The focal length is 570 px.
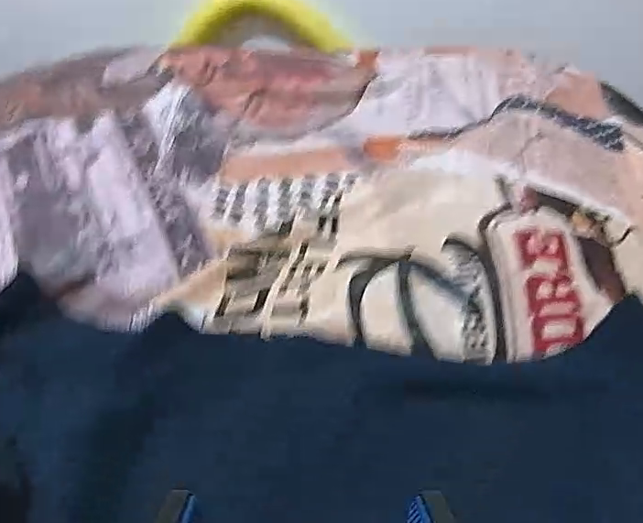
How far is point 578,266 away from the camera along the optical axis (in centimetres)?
34.1

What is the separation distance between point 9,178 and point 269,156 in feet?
0.74

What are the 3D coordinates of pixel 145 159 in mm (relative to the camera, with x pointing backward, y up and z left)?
(-455, 89, 145)

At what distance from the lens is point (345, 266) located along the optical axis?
36.9 cm

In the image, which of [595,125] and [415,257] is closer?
[415,257]

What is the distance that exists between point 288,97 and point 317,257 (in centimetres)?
21.1

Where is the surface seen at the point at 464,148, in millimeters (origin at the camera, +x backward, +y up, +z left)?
(-436, 92, -113)

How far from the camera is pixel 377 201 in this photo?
404mm

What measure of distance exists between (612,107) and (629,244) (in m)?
0.23

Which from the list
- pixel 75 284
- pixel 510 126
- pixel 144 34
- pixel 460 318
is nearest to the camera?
pixel 460 318

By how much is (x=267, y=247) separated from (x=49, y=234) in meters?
0.17

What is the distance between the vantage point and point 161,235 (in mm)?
418

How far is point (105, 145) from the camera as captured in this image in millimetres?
457

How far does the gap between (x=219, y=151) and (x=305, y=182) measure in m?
0.08

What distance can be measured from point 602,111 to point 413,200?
0.870 ft

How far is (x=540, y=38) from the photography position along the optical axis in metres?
1.09

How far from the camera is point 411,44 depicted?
3.810 ft

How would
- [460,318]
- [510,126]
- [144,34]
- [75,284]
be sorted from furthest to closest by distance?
[144,34], [510,126], [75,284], [460,318]

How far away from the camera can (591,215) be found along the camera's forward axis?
369 mm

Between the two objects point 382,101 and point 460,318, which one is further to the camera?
point 382,101

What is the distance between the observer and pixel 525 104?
0.47 metres

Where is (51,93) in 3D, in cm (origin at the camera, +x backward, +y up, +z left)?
(-49.3, 17.4, 25.7)

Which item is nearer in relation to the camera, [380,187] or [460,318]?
[460,318]
